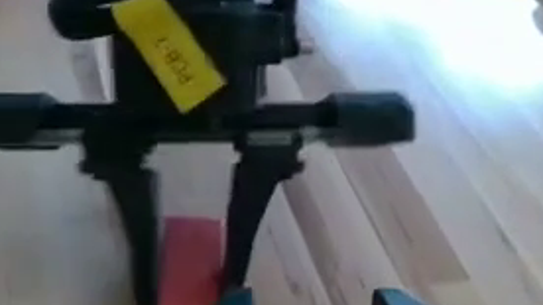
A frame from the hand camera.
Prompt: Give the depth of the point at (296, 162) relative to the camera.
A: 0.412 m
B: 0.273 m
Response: B

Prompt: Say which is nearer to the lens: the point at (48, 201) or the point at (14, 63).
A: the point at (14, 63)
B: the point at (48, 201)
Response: B

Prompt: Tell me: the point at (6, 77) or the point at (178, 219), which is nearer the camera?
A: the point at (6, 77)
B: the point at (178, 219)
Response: B

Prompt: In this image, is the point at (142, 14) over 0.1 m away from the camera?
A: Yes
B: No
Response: A

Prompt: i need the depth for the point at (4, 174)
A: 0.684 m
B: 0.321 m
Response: B

